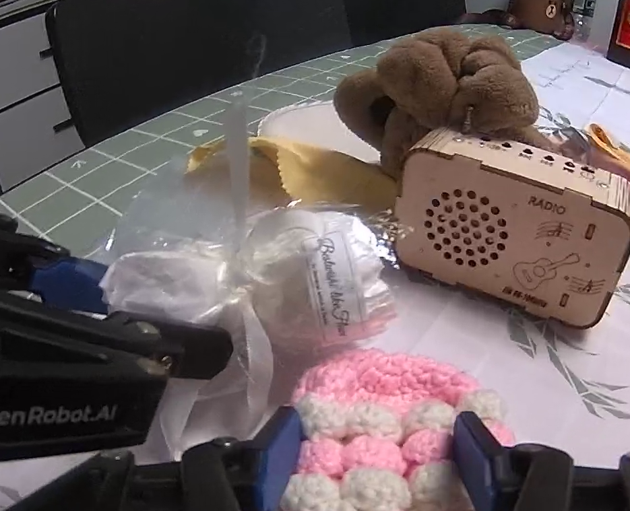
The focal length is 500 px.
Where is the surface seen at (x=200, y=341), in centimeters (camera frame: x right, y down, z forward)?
(-3.5, 2.5, 14.7)

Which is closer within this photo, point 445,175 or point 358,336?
point 358,336

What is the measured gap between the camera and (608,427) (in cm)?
18.1

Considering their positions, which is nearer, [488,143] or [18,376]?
[18,376]

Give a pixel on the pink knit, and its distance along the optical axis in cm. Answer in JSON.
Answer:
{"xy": [379, 444], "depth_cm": 13.6}

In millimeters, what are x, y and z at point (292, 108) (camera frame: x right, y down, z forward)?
(-22, -126, 423)

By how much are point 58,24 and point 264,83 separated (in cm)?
23.3

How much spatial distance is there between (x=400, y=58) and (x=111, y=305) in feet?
0.577

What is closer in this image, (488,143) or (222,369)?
(222,369)

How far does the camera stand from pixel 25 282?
16.0 centimetres

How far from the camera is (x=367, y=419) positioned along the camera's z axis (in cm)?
13.9

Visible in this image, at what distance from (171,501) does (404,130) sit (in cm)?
24.3

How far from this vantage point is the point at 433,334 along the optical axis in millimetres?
229

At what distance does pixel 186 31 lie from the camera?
19.64 inches

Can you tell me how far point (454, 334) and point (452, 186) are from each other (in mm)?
69

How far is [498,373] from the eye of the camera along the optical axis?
0.209m

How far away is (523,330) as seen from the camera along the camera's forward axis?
23.0 cm

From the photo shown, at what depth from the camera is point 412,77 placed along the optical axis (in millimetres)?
237
